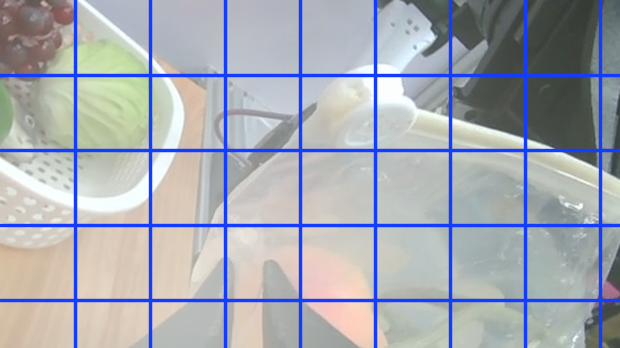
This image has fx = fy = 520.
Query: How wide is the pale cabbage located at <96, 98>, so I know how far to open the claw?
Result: 9.2 centimetres
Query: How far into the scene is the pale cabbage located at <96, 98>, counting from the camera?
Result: 39.5 centimetres
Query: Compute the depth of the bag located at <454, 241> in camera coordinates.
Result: 14.6 centimetres
